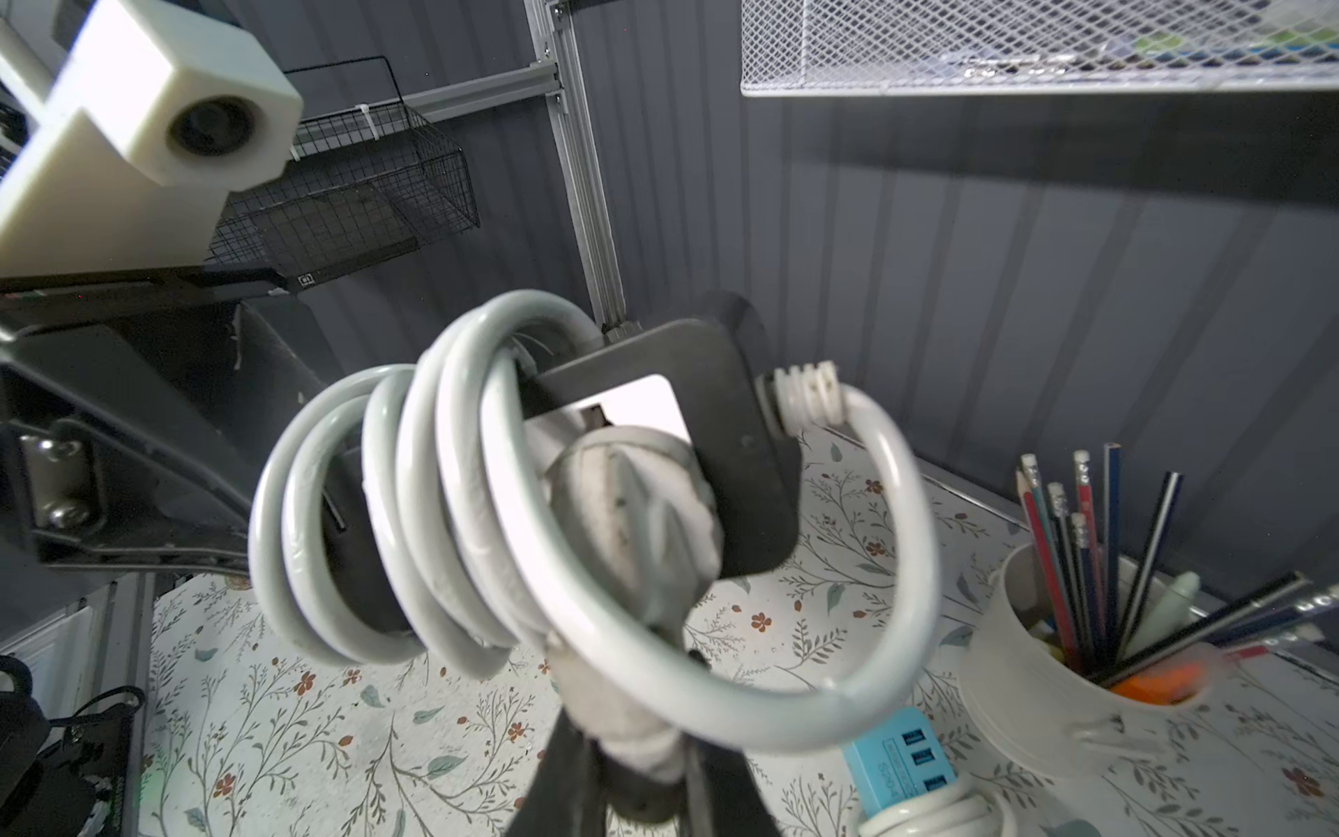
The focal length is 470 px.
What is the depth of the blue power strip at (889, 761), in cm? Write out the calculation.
True size ~ 5.4 cm
Edge pixels: (852, 777), (937, 741)
Size in pixels = sqrt((937 - 852)**2 + (777 - 741)**2) = 92 px
Depth = focal length * true size / size in pixels = 470 * 5.4 / 92 = 27.6 cm
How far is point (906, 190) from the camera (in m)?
0.419
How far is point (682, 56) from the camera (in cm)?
53.6
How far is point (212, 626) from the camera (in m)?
0.503
